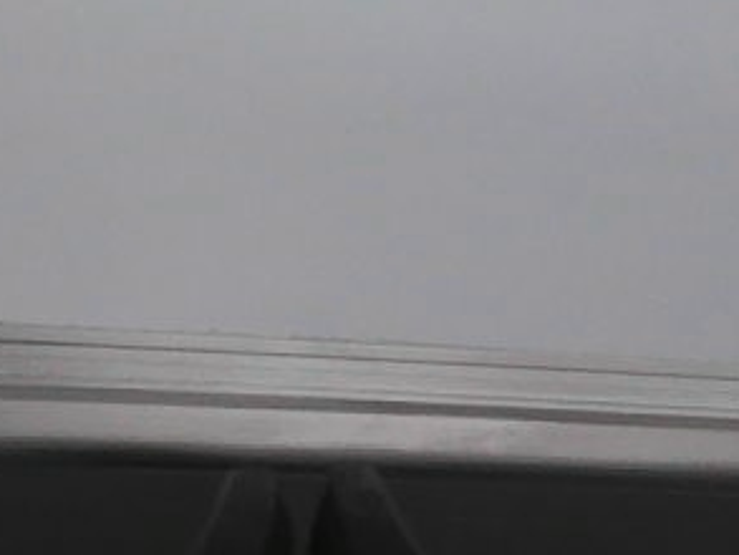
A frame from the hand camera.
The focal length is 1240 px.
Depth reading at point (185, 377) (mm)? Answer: Point (185, 377) sits about 187mm away.
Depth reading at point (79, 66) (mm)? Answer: Point (79, 66) sits about 188mm away.
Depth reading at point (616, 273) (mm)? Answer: Point (616, 273) sits about 204mm away.
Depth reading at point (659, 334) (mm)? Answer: Point (659, 334) sits about 205mm away.
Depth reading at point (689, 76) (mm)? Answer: Point (689, 76) sits about 209mm away.
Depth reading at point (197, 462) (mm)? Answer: Point (197, 462) sits about 175mm away.
